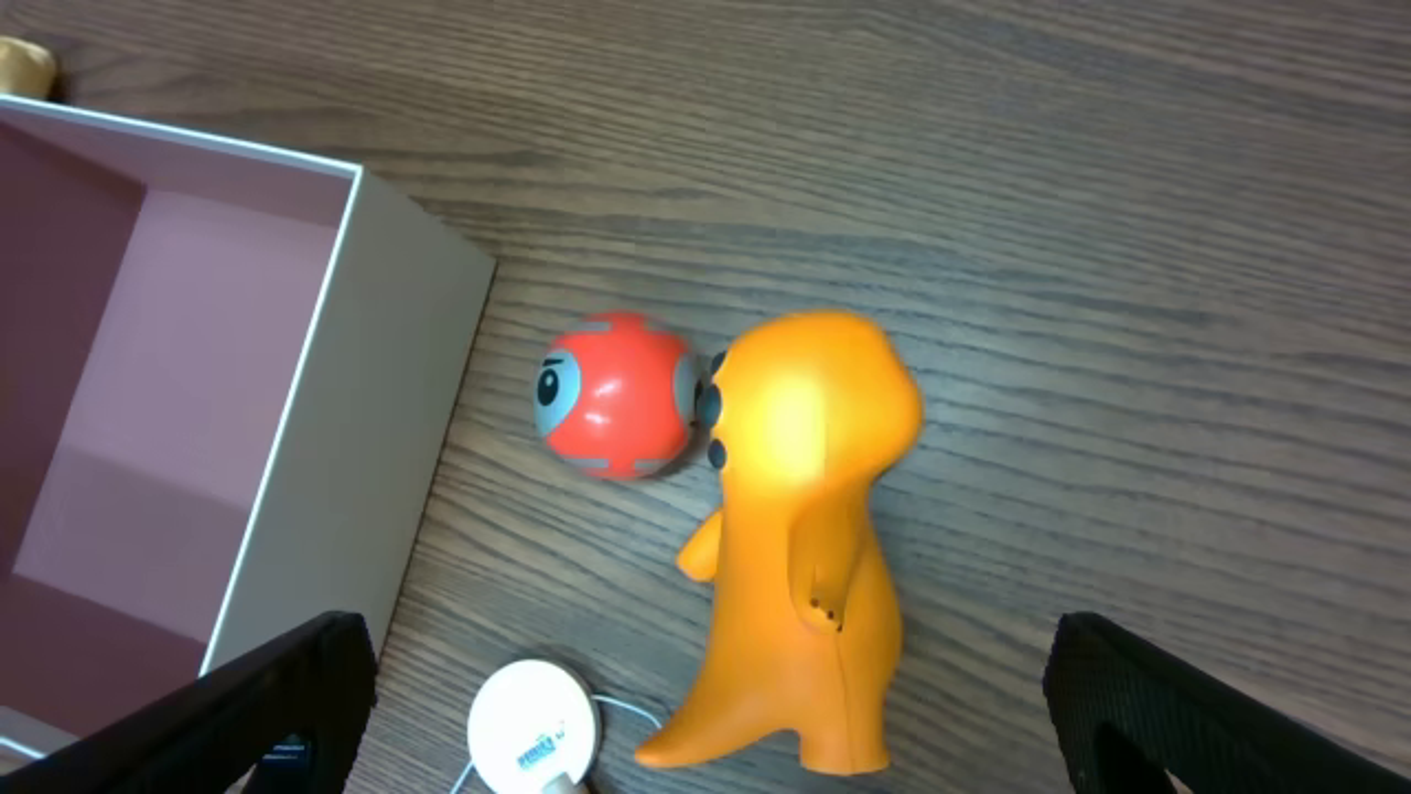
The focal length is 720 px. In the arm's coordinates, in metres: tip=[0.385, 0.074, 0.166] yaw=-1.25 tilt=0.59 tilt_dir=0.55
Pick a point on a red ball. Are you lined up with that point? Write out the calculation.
Red ball: pixel (614, 389)
Spot straight below the gripper: (760, 570)
Gap right in the image ≈ -0.047 m
Gap up in the image ≈ 0.055 m
Image right, in the arm's axes = (cos(yaw), sin(yaw)) = (cos(-1.25), sin(-1.25)) = (0.315, -0.949)
Image up, in the arm's axes = (-sin(yaw), cos(yaw)) = (0.949, 0.315)
Move = gap right × image right + gap up × image up = -0.047 × (0.315, -0.949) + 0.055 × (0.949, 0.315) = (0.037, 0.062) m
Target = tip + move = (0.385, 0.074) + (0.037, 0.062) = (0.422, 0.136) m
Distance to move = √(0.037² + 0.062²) = 0.072 m
Lined up (within 0.02 m)? 0.072 ≥ 0.02, so no
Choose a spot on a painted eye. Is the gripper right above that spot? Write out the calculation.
Painted eye: pixel (561, 378)
Spot straight below the gripper: (760, 570)
Gap right in the image ≈ -0.065 m
Gap up in the image ≈ 0.058 m
Image right, in the arm's axes = (cos(yaw), sin(yaw)) = (cos(-1.25), sin(-1.25)) = (0.315, -0.949)
Image up, in the arm's axes = (-sin(yaw), cos(yaw)) = (0.949, 0.315)
Move = gap right × image right + gap up × image up = -0.065 × (0.315, -0.949) + 0.058 × (0.949, 0.315) = (0.035, 0.080) m
Target = tip + move = (0.385, 0.074) + (0.035, 0.080) = (0.420, 0.154) m
Distance to move = √(0.035² + 0.080²) = 0.087 m
Lined up (within 0.02 m)? 0.087 ≥ 0.02, so no
